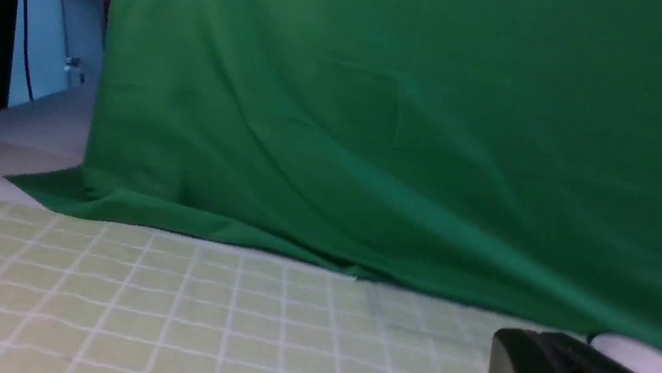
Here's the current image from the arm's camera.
The direct distance between the surface at [22, 132] and the green backdrop at [414, 133] works out to 53.7 cm.
The Euclidean distance from the surface at [402, 268] to the surface at [335, 216] measures 9.6 cm.
From the lens, the surface at [402, 268] is about 67.3 cm away.
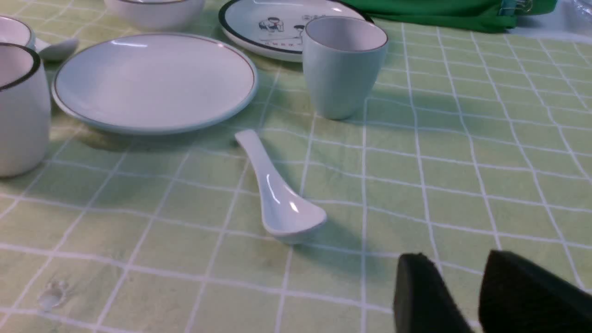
The direct distance between the spoon at [277, 194] and the surface at [212, 148] works out to 8.0 cm.
The Euclidean distance from the surface at [47, 25] to the surface at [85, 316] measures 40.2 cm.
From the lens, the surface at [563, 138] is about 41.6 cm away.
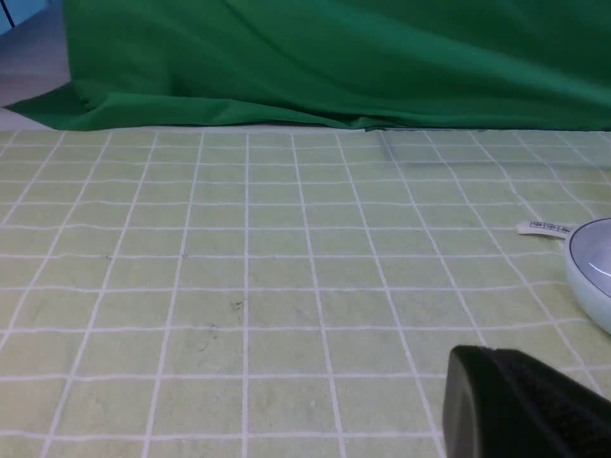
The direct distance between the surface at [91, 20] and the surface at [261, 395] works out to 46.8 cm.
The Euclidean distance from the surface at [303, 281] to the surface at [16, 414] measures 19.0 cm.
From the lens, the surface at [428, 148] is about 59.6 cm away.
